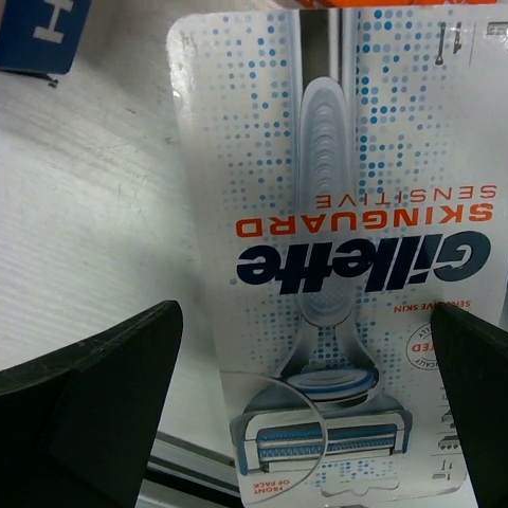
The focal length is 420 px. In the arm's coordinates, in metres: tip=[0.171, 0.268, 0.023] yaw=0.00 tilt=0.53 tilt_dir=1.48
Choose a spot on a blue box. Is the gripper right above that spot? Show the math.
Blue box: at (25, 36)
Spot straight below the gripper: (298, 305)
Error right in the picture ≈ -0.062 m
Error up in the picture ≈ 0.082 m
Picture right, in the arm's axes = (cos(yaw), sin(yaw)) = (cos(0.00), sin(0.00)) = (1.000, 0.000)
Picture up, in the arm's axes = (-sin(yaw), cos(yaw)) = (0.000, 1.000)
Move = error right × picture right + error up × picture up = -0.062 × (1.000, 0.000) + 0.082 × (0.000, 1.000) = (-0.062, 0.082) m
Target = tip + move = (0.171, 0.268) + (-0.062, 0.082) = (0.109, 0.350) m
Distance to move = √((-0.062)² + 0.082²) = 0.103 m
Lined up (within 0.02 m)? 0.103 ≥ 0.02, so no
